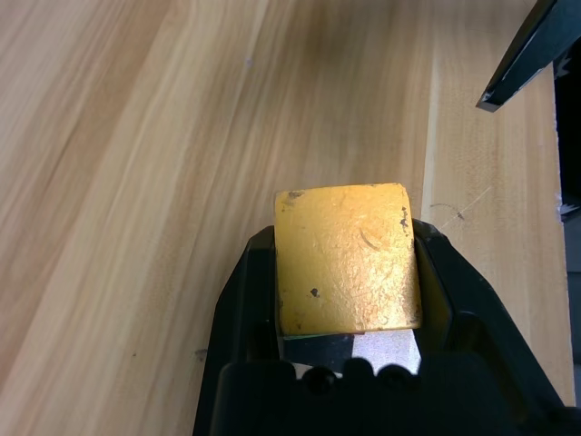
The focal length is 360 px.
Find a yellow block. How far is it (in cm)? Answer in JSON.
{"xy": [346, 256], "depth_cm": 10.9}
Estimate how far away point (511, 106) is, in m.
0.257
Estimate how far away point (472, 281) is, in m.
0.089
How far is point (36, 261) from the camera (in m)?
0.214
